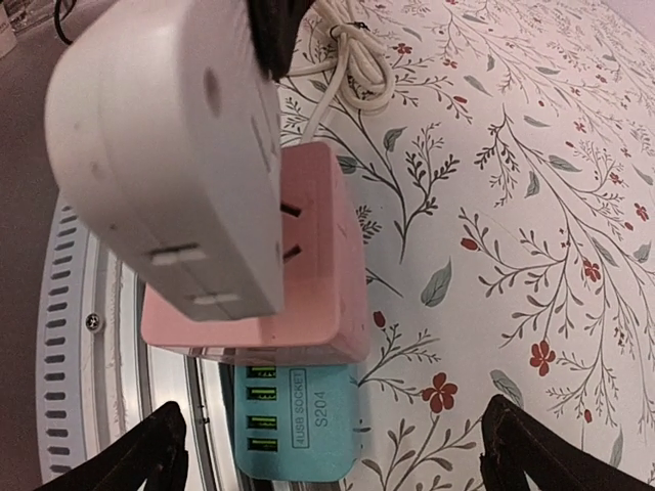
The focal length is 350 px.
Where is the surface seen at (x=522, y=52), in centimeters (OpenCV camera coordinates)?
(20.8, -20.5, 29.7)

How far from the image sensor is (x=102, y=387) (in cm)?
15.2

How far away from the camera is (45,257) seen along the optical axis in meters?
0.19

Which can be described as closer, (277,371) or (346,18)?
(277,371)

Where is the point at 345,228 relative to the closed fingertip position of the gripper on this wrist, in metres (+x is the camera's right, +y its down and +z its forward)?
(0.004, -0.057, 0.010)

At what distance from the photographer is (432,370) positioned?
16.0cm

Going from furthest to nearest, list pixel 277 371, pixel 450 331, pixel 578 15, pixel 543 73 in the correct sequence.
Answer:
pixel 578 15 → pixel 543 73 → pixel 450 331 → pixel 277 371

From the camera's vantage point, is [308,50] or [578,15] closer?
[308,50]

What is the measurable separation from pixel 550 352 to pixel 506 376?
0.106 feet

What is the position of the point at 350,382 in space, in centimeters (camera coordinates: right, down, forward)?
(0.9, 5.5, 13.2)

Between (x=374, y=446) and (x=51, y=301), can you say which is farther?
(x=51, y=301)

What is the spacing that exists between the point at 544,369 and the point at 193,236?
0.19 metres

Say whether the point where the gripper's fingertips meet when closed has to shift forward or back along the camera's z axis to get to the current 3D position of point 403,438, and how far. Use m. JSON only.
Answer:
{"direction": "forward", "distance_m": 0.052}

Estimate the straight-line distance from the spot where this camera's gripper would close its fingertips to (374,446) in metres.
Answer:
0.07

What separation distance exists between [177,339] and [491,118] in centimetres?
26.2

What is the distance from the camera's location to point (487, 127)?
0.779 ft

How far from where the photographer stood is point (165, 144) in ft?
0.09

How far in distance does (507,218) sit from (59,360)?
288mm

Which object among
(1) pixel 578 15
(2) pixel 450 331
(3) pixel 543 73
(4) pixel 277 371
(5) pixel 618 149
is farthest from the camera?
(1) pixel 578 15

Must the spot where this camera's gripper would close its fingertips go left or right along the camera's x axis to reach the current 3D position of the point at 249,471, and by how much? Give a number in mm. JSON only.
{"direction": "left", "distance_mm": 33}

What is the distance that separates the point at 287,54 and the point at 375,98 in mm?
189

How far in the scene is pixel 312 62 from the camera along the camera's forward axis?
27.2 cm

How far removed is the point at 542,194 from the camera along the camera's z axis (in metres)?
0.21

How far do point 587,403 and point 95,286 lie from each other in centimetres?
29.7

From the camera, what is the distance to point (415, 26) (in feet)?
1.01

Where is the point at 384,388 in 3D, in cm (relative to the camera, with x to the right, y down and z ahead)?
(2.7, 6.9, 15.7)

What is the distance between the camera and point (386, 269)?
0.18 metres
